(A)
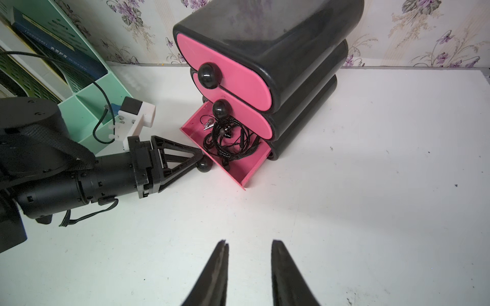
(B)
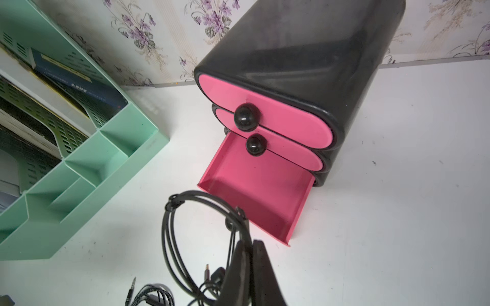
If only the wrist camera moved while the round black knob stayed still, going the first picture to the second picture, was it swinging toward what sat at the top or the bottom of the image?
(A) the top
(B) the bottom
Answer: A
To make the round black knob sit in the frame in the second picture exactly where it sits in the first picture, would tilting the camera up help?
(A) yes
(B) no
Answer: B
